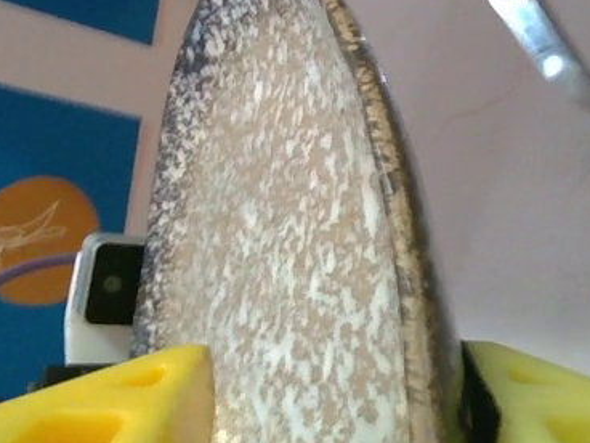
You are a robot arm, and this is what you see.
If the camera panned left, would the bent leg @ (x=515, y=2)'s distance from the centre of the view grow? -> yes
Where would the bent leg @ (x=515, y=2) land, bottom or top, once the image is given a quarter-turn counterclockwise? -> top
